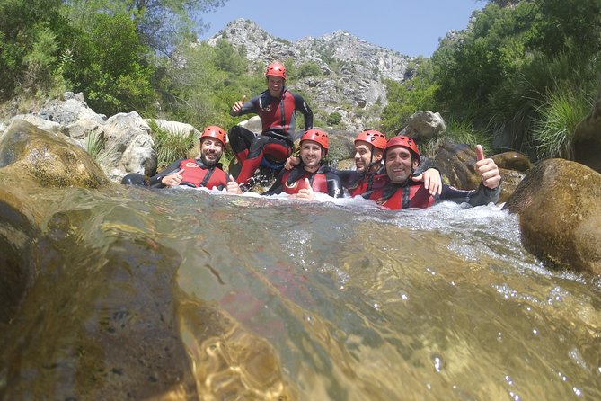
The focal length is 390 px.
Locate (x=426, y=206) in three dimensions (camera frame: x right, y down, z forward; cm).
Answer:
(150, 7, 467)

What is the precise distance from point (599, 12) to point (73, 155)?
11.2m

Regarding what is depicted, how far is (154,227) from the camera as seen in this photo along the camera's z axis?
2109mm

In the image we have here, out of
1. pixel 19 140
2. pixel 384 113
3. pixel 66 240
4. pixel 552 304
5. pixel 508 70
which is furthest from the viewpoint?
pixel 384 113

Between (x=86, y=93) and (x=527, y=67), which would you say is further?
(x=86, y=93)

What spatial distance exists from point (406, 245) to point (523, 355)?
1.13m

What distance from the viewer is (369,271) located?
216 cm

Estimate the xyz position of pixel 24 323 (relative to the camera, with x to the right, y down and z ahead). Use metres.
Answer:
(-0.82, 0.36, 1.16)

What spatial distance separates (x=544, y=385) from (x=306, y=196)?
385 cm

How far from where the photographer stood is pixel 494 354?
5.24ft

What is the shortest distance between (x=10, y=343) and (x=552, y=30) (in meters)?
12.8

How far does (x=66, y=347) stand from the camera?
1.07m

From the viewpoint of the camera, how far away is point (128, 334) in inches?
45.4

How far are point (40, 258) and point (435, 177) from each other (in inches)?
146

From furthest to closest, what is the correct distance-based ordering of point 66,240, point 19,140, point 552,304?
point 19,140 > point 552,304 > point 66,240

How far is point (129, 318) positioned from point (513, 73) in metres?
12.8

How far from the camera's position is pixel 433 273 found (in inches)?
87.3

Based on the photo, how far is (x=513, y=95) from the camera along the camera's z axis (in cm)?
1041

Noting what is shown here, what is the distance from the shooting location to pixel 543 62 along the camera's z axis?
9.80 m

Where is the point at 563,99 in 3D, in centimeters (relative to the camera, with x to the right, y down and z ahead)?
(542, -208, 808)

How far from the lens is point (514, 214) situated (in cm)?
327

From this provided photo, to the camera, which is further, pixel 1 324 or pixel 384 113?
pixel 384 113

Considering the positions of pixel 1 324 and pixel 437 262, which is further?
pixel 437 262
